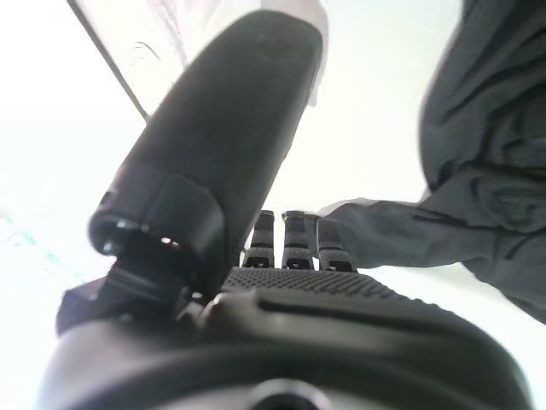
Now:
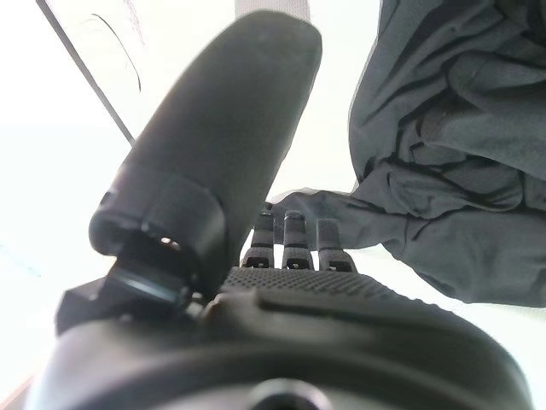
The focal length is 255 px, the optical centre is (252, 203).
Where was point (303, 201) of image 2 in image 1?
[357, 213]
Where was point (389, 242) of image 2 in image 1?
[472, 260]
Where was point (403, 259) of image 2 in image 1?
[490, 280]
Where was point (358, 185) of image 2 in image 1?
[430, 194]
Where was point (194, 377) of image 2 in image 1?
on the gripper
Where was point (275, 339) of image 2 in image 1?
on the gripper
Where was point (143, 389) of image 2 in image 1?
on the gripper
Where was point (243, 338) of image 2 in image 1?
on the gripper
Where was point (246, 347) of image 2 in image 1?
on the gripper
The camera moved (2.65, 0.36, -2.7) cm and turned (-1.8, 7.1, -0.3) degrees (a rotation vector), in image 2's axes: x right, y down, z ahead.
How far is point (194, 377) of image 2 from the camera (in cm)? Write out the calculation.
In image 1: it moves with the camera, so can't triangulate
Depth by eye ≈ 4.1 cm
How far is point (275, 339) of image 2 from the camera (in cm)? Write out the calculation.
In image 1: it moves with the camera, so can't triangulate
Depth by eye ≈ 4.5 cm
